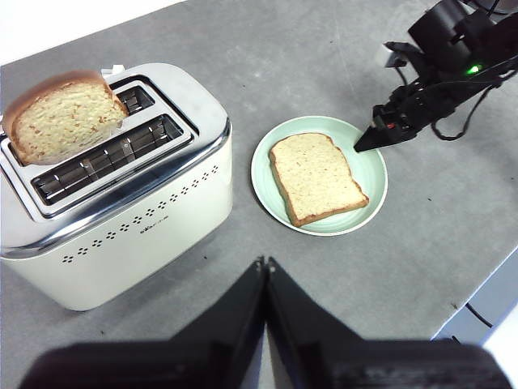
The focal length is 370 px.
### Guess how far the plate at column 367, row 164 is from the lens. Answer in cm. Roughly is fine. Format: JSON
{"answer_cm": 59}

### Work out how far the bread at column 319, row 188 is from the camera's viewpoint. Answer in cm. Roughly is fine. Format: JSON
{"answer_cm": 54}

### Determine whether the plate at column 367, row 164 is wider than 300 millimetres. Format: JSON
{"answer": false}

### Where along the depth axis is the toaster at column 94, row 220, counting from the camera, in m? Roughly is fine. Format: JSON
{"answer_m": 0.32}

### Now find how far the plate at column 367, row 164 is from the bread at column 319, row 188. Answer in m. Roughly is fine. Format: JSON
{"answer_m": 0.11}

